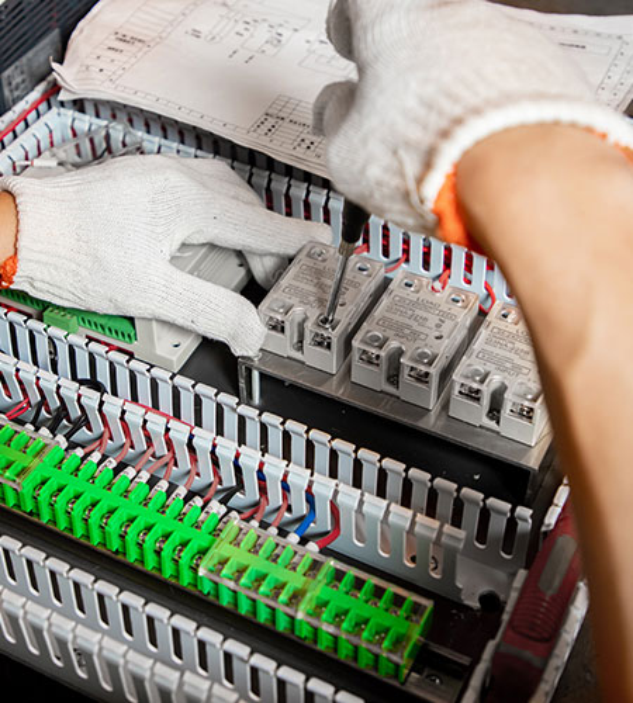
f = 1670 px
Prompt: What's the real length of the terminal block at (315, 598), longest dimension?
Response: About 10.5 centimetres.

